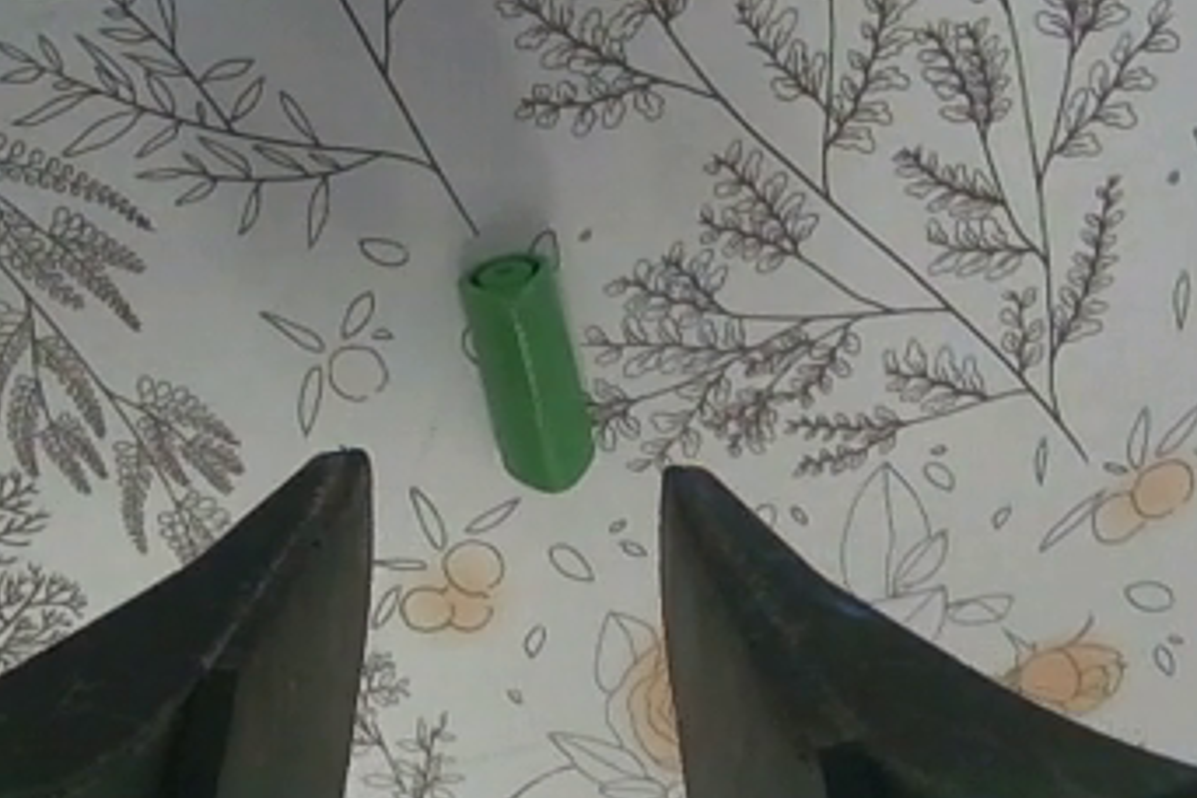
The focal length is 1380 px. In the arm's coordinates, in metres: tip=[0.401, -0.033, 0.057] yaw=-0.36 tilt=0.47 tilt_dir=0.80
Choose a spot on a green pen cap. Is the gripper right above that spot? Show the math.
Green pen cap: at (516, 309)
Going straight down, the gripper lands at: (460, 353)
Offset right in the picture: about 0.006 m
Offset up in the picture: about 0.009 m
Picture right, in the arm's axes = (cos(yaw), sin(yaw)) = (cos(-0.36), sin(-0.36)) = (0.936, -0.352)
Picture up, in the arm's axes = (-sin(yaw), cos(yaw)) = (0.352, 0.936)
Move = offset right * picture right + offset up * picture up = 0.006 * (0.936, -0.352) + 0.009 * (0.352, 0.936) = (0.009, 0.006) m
Target = tip + move = (0.401, -0.033) + (0.009, 0.006) = (0.410, -0.027) m
Distance to move = sqrt(0.009^2 + 0.006^2) = 0.011 m
Lined up (within 0.02 m)? 0.011 < 0.02, so yes
